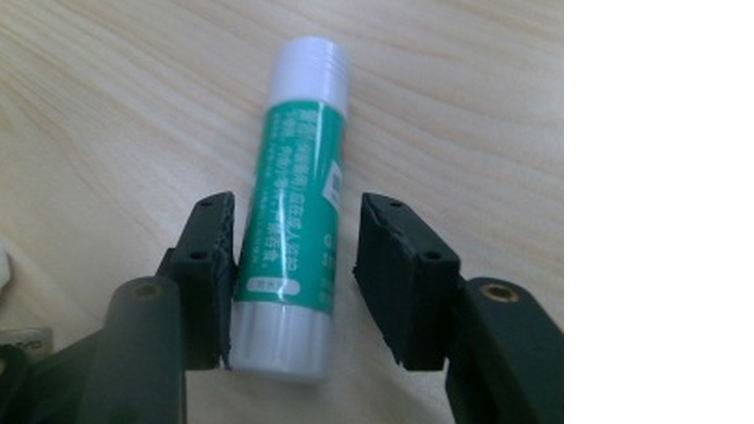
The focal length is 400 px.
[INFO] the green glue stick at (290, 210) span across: 2.0 centimeters
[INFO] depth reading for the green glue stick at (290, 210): 9.1 centimeters
